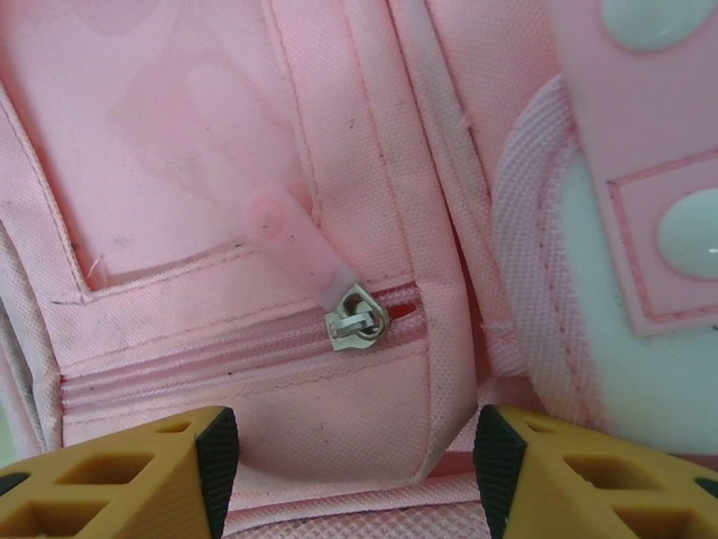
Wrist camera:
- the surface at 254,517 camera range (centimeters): 10.6
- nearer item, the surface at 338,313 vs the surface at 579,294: surface at 579,294
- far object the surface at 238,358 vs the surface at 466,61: surface at 238,358
